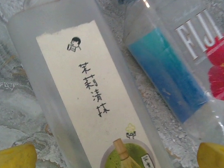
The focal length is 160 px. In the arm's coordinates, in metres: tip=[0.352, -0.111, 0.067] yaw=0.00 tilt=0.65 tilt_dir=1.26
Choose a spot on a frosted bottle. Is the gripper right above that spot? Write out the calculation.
Frosted bottle: at (91, 108)
Where the gripper would land: (115, 152)
Offset right in the picture ≈ -0.015 m
Offset up in the picture ≈ 0.024 m
Picture right, in the arm's axes = (cos(yaw), sin(yaw)) = (cos(0.00), sin(0.00)) = (1.000, 0.000)
Picture up, in the arm's axes = (-sin(yaw), cos(yaw)) = (0.000, 1.000)
Move = offset right * picture right + offset up * picture up = -0.015 * (1.000, 0.000) + 0.024 * (0.000, 1.000) = (-0.015, 0.024) m
Target = tip + move = (0.352, -0.111) + (-0.015, 0.024) = (0.337, -0.087) m
Length of the move = sqrt((-0.015)^2 + 0.024^2) = 0.028 m
Lined up (within 0.02 m)? 0.028 >= 0.02, so no
